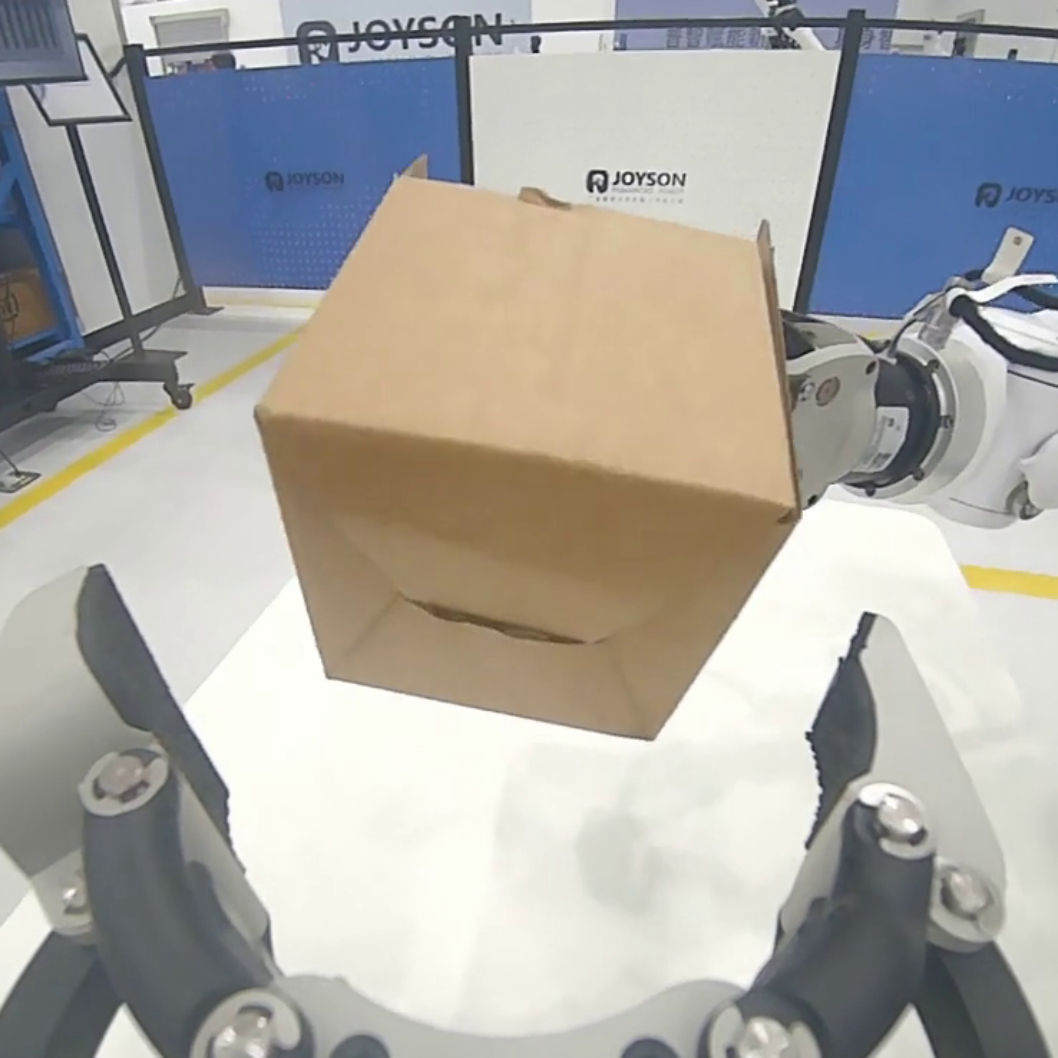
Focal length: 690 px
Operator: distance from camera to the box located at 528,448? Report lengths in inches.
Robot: 3.7
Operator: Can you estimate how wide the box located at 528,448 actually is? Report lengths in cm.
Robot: 7.6
